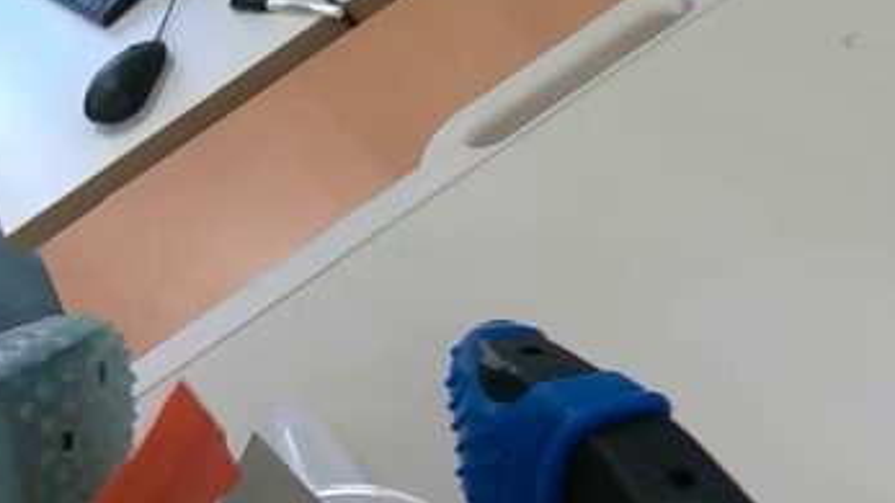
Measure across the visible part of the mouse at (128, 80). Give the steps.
Physical size ≈ 9.8 cm
Edge pixels: (90, 119), (163, 46)
Size in pixels = √((163 - 90)² + (119 - 46)²) = 103 px
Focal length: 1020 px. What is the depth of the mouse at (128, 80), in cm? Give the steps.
Distance = focal length × physical size / size in pixels = 1020 × 9.8 / 103 = 97.0 cm
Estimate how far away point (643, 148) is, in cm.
35.6
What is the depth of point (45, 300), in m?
1.200
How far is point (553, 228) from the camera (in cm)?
35.1
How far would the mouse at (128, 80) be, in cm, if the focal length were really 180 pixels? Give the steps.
Distance = focal length × physical size / size in pixels = 180 × 9.8 / 103 = 17.1 cm
